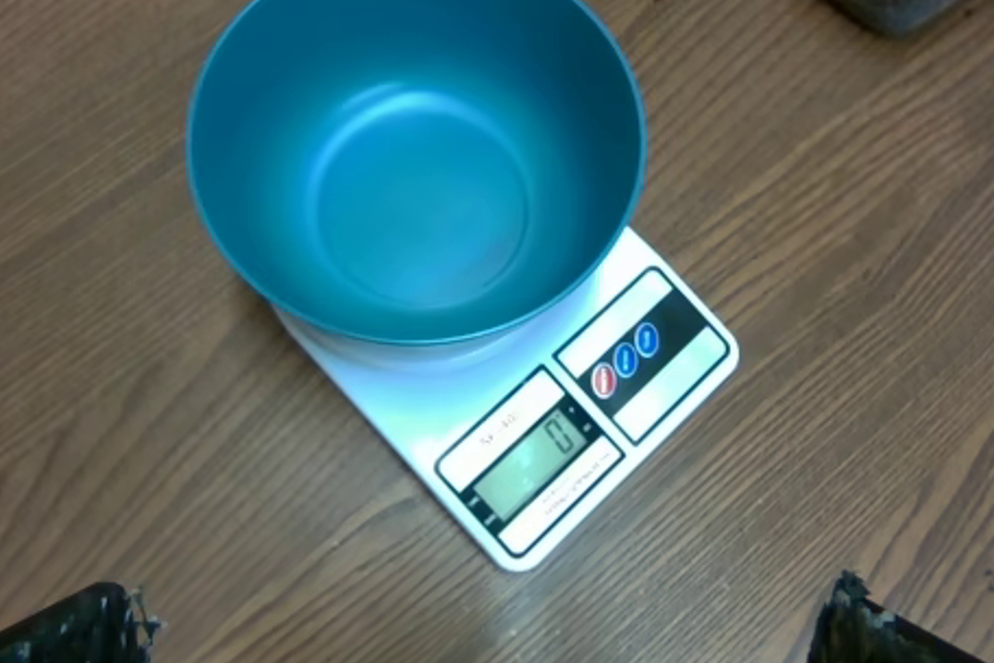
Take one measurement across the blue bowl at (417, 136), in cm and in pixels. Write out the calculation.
Physical size ≈ 16.3 cm
Opposite edges: (190, 162), (644, 162)
Size in the image = 644 - 190 = 454 px
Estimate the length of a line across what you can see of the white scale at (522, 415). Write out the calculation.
Physical size ≈ 15.1 cm
Opposite edges: (398, 451), (640, 237)
Size in the image = sqrt((640 - 398)^2 + (451 - 237)^2) = 323 px
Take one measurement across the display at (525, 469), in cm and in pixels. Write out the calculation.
Physical size ≈ 5.0 cm
Opposite edges: (489, 503), (572, 426)
Size in the image = sqrt((572 - 489)^2 + (503 - 426)^2) = 113 px
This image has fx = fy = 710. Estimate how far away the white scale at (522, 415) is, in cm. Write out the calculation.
Distance from the camera = focal length * physical size / size in the image = 710 * 15.1 / 323 = 33.2 cm
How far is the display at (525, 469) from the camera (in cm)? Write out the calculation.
Distance from the camera = focal length * physical size / size in the image = 710 * 5.0 / 113 = 31.4 cm
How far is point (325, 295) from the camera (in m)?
0.296
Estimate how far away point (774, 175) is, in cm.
37.3
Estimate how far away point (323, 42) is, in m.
0.294
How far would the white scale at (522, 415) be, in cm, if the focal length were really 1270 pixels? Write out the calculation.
Distance from the camera = focal length * physical size / size in the image = 1270 * 15.1 / 323 = 59.4 cm
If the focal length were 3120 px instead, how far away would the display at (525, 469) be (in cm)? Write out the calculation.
Distance from the camera = focal length * physical size / size in the image = 3120 * 5.0 / 113 = 138.1 cm
